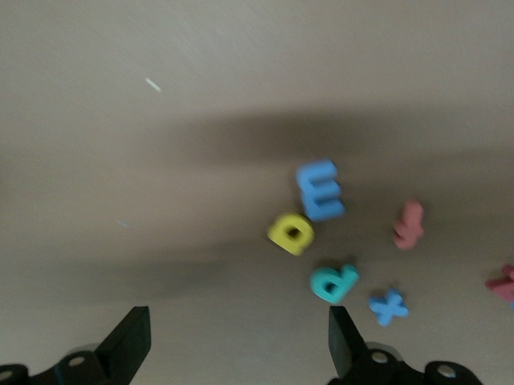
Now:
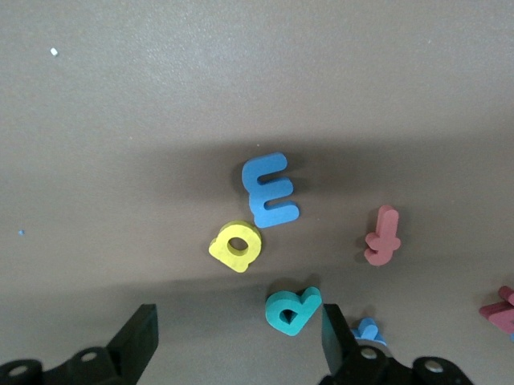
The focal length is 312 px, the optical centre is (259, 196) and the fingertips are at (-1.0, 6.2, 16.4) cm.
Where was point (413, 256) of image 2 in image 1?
[432, 241]
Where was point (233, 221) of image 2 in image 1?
[288, 212]
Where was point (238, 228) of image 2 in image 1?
[293, 220]
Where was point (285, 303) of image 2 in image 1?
[327, 277]
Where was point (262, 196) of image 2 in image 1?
[313, 194]
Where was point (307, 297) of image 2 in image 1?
[345, 273]
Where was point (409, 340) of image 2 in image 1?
[426, 307]
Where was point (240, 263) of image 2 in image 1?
[295, 247]
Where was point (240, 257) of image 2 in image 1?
[295, 242]
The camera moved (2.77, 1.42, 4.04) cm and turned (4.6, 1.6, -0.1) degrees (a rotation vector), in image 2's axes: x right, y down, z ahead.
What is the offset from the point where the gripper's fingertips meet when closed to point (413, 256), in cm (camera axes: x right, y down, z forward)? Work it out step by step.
In image 1: (432, 241)
Lens distortion: small, but the shift is too small to rely on once the turn is undone
Depth: about 18.0 cm
Right of the camera = (x - centre x) * depth / focal length = (413 - 259) * 18.0 / 312 = 8.9 cm
Down from the camera = (y - centre y) * depth / focal length = (256 - 196) * 18.0 / 312 = 3.5 cm
Offset = (right, down, depth) - fingertips = (8.9, 3.5, 18.0) - (-1.0, 6.2, 16.4) = (9.9, -2.7, 1.6) cm
Is that point where the fingertips would close? no
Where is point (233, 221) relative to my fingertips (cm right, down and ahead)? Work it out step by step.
In image 1: (288, 212)
Lens distortion: small
Corrected for the turn = (288, 212) rotated by (-4.6, -1.6, 0.1) degrees = (279, 237)
Shift in x = 279 - 233 = 46 px
Pixels from centre = 279 - 259 = 20 px
Depth = (focal length * move right - pixels from centre * move ahead) / shift = (312 * 2.77 - 20 * 4.04) / 46 = (864.24 - 80.8) / 46 = 783.44 / 46 = 17.0 cm
Right of the camera = (x - centre x) * depth / focal length = (233 - 259) * 17.0 / 312 = -1.4 cm
Down from the camera = (y - centre y) * depth / focal length = (221 - 196) * 17.0 / 312 = 1.4 cm
Offset = (right, down, depth) - fingertips = (-1.4, 1.4, 17.0) - (-1.0, 6.2, 16.4) = (-0.4, -4.8, 0.6) cm
Is that point where the fingertips would close? no
